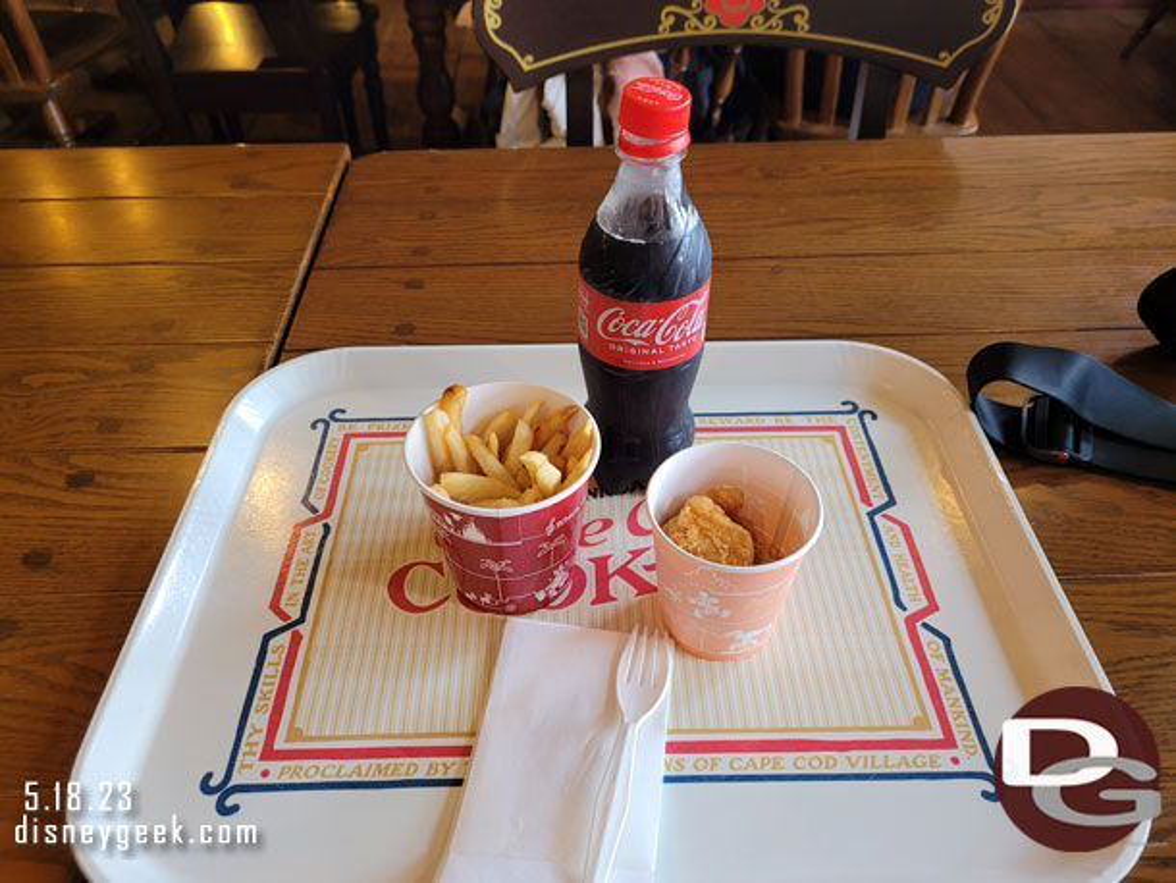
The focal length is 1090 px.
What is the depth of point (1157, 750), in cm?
45.4
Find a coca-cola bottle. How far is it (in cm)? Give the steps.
Pixel: (644, 290)
Endpoints: (633, 486), (652, 78)
Apparent size = √((652 - 633)² + (486 - 78)²) = 408 px
Real size ≈ 19.2 cm
Depth = focal length · real size / apparent size = 1090 · 19.2 / 408 = 51.3 cm
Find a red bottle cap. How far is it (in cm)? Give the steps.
Pixel: (654, 118)
Endpoints: (648, 159), (660, 78)
Apparent size = √((660 - 648)² + (159 - 78)²) = 82 px
Real size ≈ 3.4 cm
Depth = focal length · real size / apparent size = 1090 · 3.4 / 82 = 45.2 cm
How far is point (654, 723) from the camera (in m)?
0.468
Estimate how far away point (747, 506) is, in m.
0.509
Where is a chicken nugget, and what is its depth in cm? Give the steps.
Pixel: (710, 533)
Endpoints: (675, 515), (754, 558)
Apparent size = √((754 - 675)² + (558 - 515)²) = 90 px
Real size ≈ 4.0 cm
Depth = focal length · real size / apparent size = 1090 · 4.0 / 90 = 48.4 cm
